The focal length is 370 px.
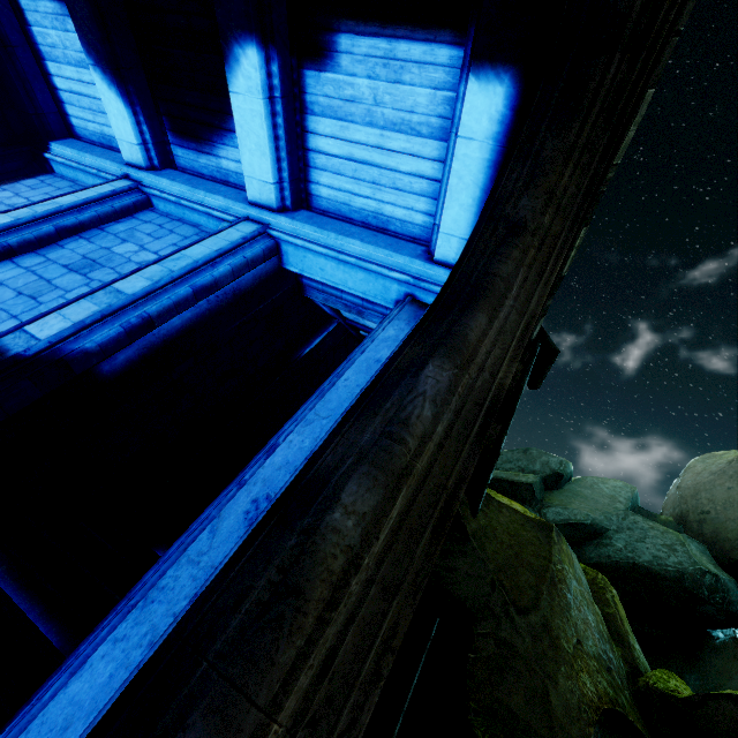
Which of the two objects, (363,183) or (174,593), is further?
(363,183)

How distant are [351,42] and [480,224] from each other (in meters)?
3.34

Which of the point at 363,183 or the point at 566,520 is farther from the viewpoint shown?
the point at 566,520

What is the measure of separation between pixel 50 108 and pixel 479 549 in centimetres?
1136

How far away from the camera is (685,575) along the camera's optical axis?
10.4 metres

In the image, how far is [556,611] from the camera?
116 inches

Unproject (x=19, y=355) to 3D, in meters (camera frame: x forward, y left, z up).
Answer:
(3.61, 3.43, 0.13)

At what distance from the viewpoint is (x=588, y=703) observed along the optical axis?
8.16ft

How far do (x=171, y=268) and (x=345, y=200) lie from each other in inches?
107

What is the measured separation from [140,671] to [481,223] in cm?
316

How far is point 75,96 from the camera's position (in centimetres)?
741

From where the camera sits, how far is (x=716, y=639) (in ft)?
33.1

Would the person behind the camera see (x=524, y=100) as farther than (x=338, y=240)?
No

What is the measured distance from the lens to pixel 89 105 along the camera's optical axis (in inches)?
290

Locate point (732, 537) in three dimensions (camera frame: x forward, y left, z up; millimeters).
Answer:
(10773, -10622, -4932)

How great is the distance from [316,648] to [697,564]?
14048 mm

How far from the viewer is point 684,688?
3375 millimetres

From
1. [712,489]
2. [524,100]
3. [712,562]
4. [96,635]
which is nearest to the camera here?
[96,635]

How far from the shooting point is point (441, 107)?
14.3 feet

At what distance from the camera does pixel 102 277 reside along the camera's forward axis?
17.5 ft

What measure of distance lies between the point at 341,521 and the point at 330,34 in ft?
18.3

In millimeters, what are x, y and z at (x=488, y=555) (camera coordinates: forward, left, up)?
(3129, -1012, -1579)

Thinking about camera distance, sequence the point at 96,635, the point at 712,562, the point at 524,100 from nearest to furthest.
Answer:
the point at 96,635 < the point at 524,100 < the point at 712,562
